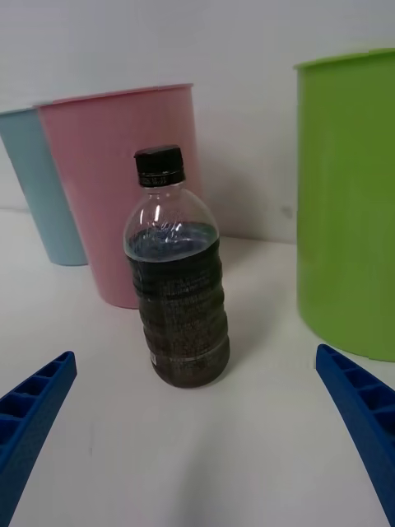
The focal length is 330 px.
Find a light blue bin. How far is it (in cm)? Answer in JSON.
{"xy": [24, 137], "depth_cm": 40.1}
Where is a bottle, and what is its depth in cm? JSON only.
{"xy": [172, 248], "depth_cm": 20.9}
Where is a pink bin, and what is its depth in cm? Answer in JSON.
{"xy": [94, 151], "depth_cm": 28.2}
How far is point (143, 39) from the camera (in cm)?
44.0
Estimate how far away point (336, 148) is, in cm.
20.8
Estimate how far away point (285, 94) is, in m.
0.387
